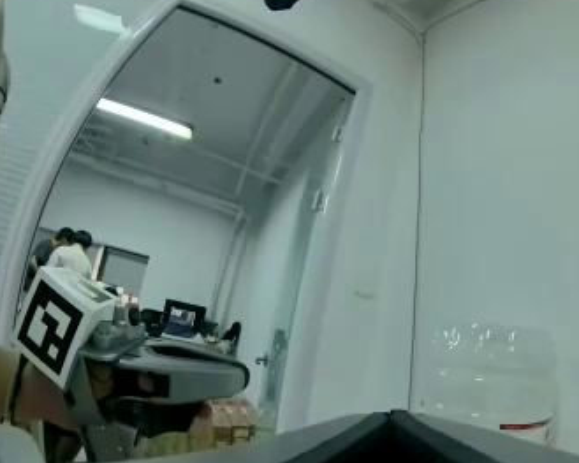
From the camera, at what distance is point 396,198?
105.8 cm

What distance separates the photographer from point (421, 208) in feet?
2.914

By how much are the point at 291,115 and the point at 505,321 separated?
309.6cm

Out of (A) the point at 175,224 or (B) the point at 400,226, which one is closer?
(B) the point at 400,226

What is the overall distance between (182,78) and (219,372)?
12.774ft

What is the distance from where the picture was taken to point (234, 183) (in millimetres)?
4649

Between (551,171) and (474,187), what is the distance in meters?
0.248

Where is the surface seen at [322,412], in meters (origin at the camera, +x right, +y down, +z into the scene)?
(0.077, 0.617, 0.792)

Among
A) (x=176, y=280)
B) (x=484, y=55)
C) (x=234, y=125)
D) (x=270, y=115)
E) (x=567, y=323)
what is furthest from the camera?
(x=176, y=280)

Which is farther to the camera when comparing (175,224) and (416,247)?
(175,224)

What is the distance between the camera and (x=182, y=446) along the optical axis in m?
1.983

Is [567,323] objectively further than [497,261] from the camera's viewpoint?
No

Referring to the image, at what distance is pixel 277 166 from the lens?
3.883 metres

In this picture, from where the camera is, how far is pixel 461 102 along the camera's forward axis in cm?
88.0

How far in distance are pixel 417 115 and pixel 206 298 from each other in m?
4.090

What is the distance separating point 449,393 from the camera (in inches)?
12.27

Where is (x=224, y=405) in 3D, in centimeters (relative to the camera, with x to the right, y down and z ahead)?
(-66.1, 145.7, 211.5)

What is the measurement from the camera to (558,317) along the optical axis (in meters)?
0.332

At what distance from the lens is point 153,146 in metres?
4.247

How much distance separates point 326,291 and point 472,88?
97.4cm

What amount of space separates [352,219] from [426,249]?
1.041 feet

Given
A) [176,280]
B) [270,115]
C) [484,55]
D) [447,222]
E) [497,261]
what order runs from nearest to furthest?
[497,261] → [447,222] → [484,55] → [270,115] → [176,280]

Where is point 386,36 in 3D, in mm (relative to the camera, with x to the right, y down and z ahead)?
(464, -1168, 1369)
